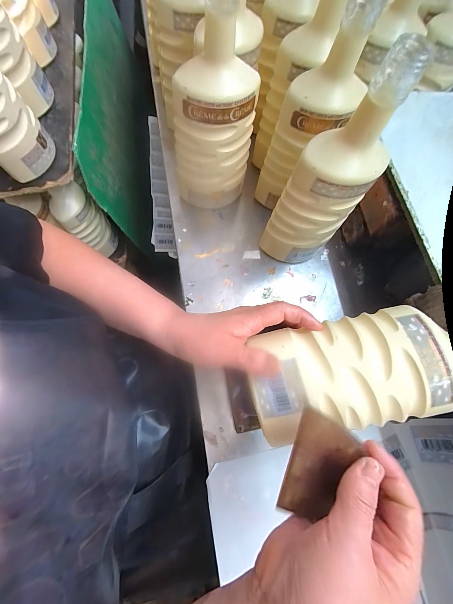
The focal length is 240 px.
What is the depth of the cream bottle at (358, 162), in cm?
28.5
